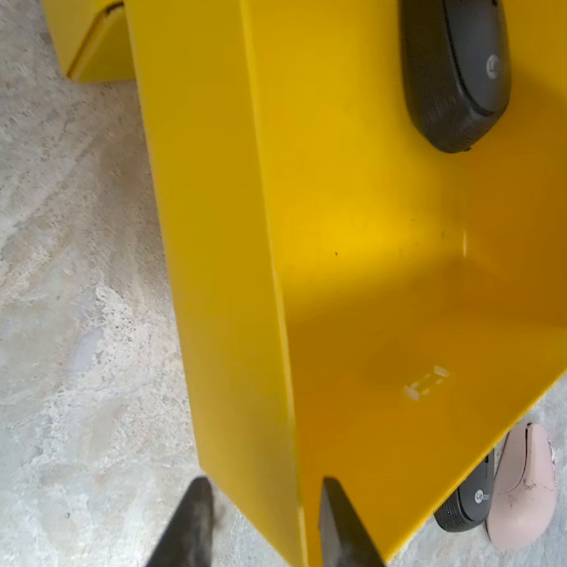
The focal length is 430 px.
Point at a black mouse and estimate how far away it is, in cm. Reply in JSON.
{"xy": [452, 18], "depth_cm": 17.3}
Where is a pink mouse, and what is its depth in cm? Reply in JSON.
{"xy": [525, 485], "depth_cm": 38.0}
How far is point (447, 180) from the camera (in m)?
0.23
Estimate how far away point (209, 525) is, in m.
0.09
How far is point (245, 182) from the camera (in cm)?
9.1
